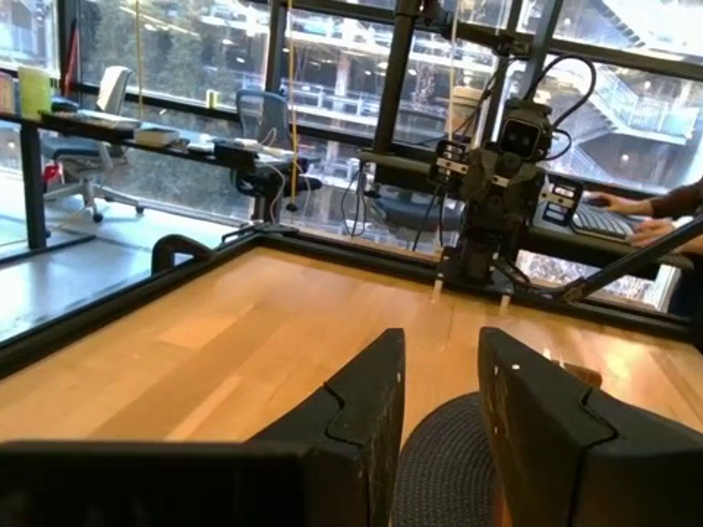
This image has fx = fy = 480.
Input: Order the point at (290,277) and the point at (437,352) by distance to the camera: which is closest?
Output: point at (437,352)
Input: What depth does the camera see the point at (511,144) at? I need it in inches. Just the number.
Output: 23.0
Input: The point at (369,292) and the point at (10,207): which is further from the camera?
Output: point at (10,207)
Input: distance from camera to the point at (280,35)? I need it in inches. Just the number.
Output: 115.9
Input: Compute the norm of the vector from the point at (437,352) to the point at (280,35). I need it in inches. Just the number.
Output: 113.3
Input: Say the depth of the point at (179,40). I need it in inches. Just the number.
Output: 122.4
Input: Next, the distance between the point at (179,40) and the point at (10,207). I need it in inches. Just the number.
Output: 55.4
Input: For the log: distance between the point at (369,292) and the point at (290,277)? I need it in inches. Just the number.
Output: 4.5
